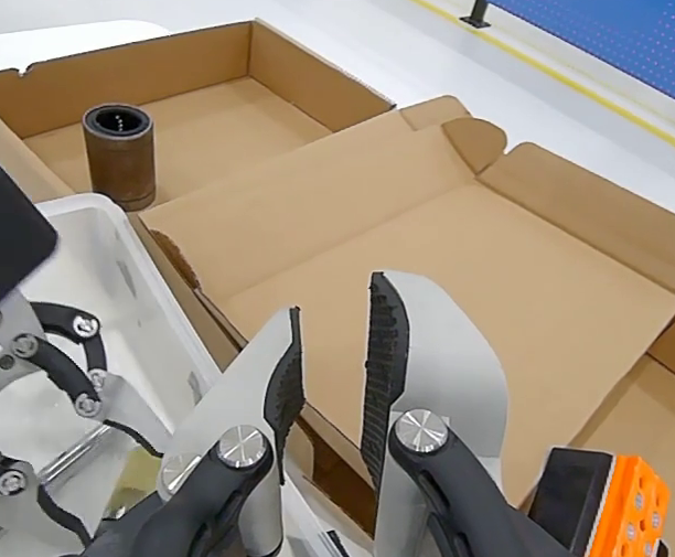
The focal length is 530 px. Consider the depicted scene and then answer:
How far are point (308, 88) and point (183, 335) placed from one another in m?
0.394

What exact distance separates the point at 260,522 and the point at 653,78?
9.285 ft

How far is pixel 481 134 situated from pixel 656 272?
193 millimetres

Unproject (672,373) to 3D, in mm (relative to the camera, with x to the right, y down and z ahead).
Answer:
(278, 82, 432)

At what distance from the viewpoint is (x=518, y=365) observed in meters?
0.332

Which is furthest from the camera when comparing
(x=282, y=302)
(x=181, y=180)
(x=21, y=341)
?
(x=181, y=180)

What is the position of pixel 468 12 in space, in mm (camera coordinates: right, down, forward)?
(651, -1366, 2813)

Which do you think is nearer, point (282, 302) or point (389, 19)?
point (282, 302)

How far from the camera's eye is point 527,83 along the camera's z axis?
239.4 centimetres

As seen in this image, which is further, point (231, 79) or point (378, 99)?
point (231, 79)

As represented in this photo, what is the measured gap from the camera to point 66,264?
34.2 centimetres

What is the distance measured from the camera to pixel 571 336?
0.357 metres

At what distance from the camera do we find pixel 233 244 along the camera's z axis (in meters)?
0.361

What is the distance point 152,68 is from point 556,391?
0.477 metres

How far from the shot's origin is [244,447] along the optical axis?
0.088 metres

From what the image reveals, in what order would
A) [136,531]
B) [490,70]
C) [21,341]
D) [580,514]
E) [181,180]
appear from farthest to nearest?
1. [490,70]
2. [181,180]
3. [580,514]
4. [21,341]
5. [136,531]

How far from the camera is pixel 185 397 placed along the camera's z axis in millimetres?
303

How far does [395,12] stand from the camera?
2.712 m

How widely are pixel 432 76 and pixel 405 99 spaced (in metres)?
0.277

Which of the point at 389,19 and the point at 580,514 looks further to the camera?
the point at 389,19

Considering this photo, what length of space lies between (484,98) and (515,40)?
73.3 cm

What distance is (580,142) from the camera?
2109 millimetres

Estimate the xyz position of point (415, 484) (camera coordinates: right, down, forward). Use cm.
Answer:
(1.2, 3.5, 8.6)
